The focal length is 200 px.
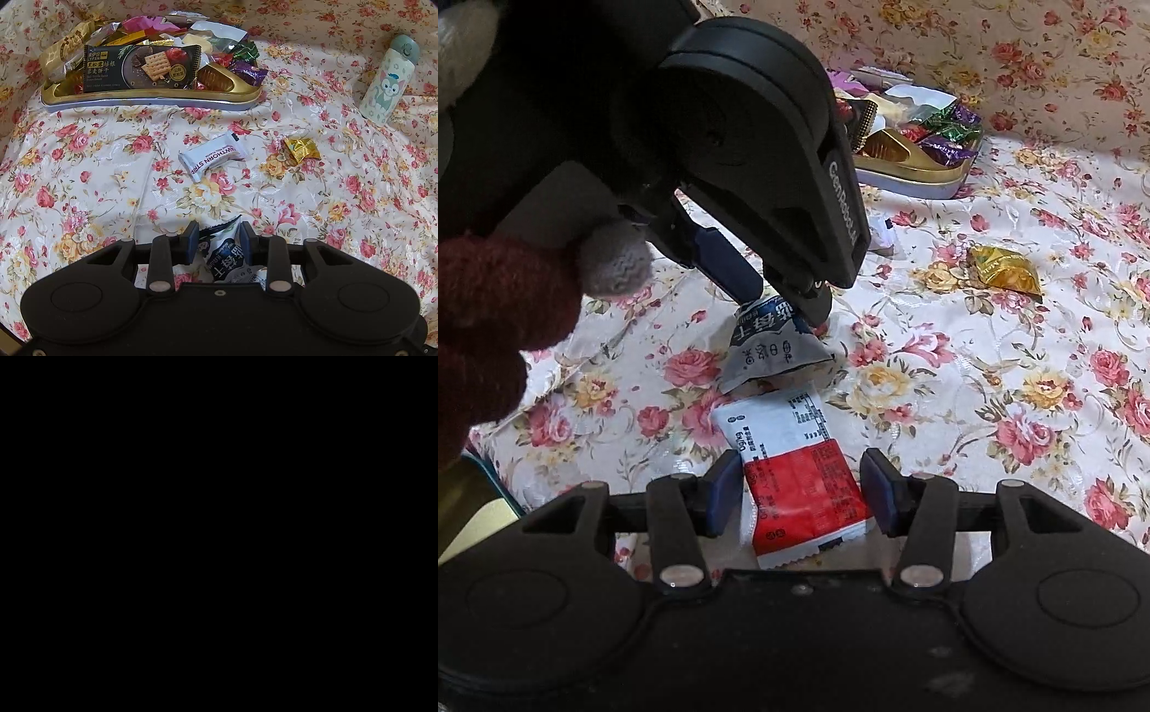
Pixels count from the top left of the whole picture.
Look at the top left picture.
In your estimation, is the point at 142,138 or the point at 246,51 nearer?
the point at 142,138

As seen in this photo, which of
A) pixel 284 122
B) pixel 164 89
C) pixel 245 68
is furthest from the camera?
pixel 284 122

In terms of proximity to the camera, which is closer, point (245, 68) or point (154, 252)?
point (154, 252)

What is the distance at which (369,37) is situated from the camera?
23.7cm

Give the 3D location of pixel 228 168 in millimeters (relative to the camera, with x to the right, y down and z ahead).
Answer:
(8, -11, 212)

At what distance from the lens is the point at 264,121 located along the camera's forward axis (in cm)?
23.8

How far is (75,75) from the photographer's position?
0.186 meters

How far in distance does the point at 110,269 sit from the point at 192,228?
0.071 m

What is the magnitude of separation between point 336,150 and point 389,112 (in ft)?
0.600

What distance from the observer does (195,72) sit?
215 millimetres

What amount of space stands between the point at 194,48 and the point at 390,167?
0.350m

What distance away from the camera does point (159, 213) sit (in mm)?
182

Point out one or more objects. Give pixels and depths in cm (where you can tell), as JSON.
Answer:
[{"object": "gold-wrapped candy", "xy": [301, 148], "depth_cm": 22.3}, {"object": "cartoon bottle", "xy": [388, 80]}, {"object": "gold tray", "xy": [153, 96], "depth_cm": 20.3}, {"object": "white hawthorn strip", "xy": [213, 160], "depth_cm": 19.6}, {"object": "dark cracker pack", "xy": [142, 68], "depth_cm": 18.9}, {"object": "navy-and-white packet", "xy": [227, 257], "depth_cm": 14.1}]

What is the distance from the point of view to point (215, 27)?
9.08 inches

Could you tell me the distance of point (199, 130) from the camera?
0.727ft

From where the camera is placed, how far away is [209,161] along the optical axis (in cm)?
19.5

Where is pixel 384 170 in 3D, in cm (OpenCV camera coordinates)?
(26.5, -1.2, 25.3)

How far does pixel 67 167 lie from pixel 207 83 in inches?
7.41
